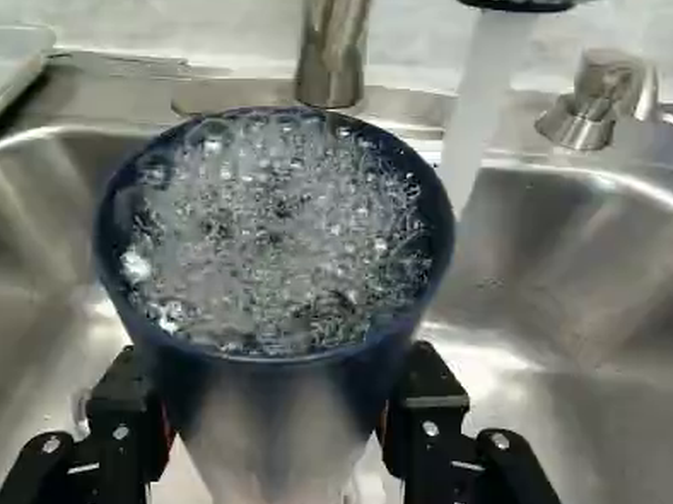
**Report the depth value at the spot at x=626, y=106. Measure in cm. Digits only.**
25.9

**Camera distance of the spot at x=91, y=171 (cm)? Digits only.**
31.3

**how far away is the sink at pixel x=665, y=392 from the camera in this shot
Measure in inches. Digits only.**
12.7

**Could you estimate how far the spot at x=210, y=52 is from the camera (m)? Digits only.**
0.367

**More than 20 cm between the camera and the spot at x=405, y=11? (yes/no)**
Yes.

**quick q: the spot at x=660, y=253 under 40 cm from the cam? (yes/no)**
Yes.

